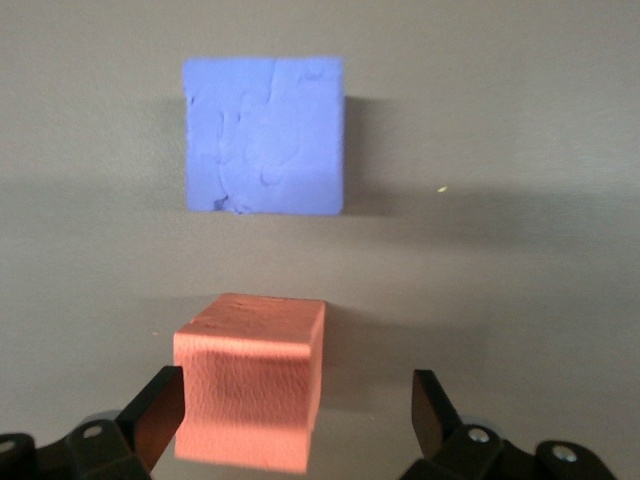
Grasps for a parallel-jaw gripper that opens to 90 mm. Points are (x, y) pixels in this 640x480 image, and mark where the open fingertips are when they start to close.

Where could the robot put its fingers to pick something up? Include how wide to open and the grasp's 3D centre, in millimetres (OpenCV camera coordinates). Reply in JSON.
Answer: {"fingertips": [[259, 233], [295, 50]], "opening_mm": 85, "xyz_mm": [-21, -46, 180]}

